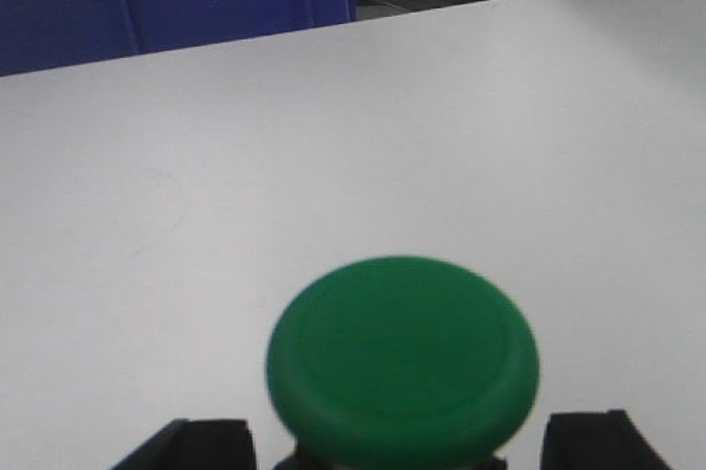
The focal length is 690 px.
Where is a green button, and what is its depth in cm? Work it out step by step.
Pixel: (403, 362)
Opposite edges: (266, 366), (537, 366)
Size in the image = 537 - 266 = 271 px
Physical size ~ 3.7 cm
Distance from the camera = focal length * physical size / size in the image = 690 * 3.7 / 271 = 9.4 cm
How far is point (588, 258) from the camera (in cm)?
22.6
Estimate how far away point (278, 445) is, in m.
0.174
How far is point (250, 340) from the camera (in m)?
0.200
